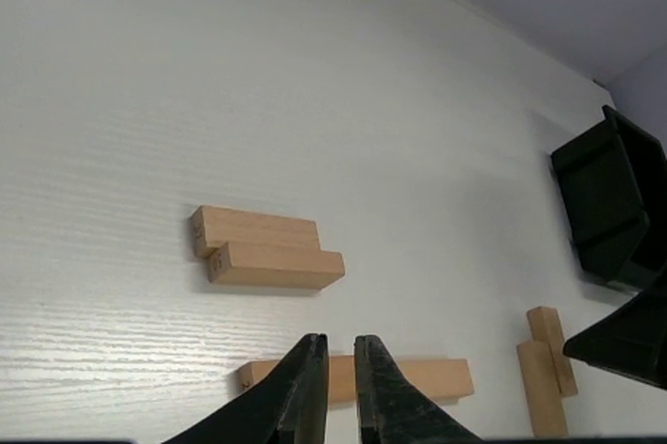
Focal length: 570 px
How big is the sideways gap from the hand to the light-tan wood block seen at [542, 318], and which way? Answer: right by 0.158 meters
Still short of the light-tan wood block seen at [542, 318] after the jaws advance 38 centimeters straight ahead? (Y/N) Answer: N
